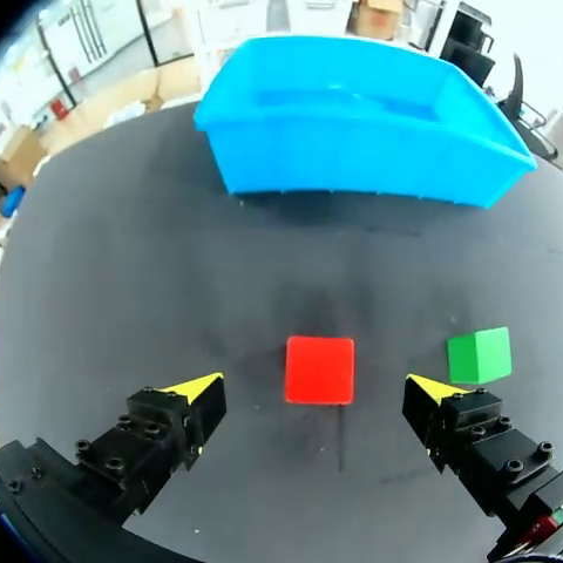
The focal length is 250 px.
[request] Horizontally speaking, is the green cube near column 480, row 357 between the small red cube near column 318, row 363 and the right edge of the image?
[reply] Yes.
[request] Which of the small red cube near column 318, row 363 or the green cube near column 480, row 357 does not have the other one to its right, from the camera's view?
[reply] The green cube.
